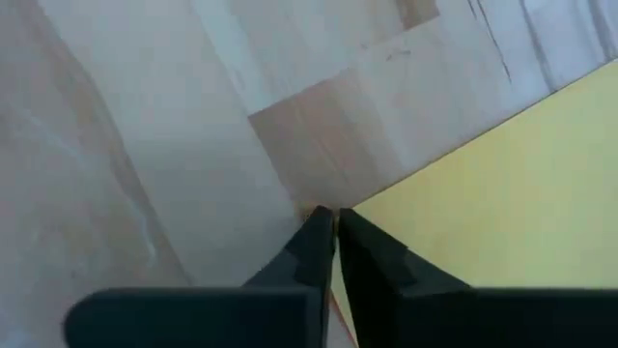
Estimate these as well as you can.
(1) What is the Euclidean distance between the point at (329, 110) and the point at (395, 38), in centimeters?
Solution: 3.8 cm
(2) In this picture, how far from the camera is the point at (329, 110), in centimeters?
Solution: 10.5 cm
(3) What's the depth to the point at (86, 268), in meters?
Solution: 0.084 m
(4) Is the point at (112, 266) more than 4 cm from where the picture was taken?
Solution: yes
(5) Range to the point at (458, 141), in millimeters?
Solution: 121 mm
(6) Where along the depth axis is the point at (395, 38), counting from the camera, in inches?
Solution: 4.4 in
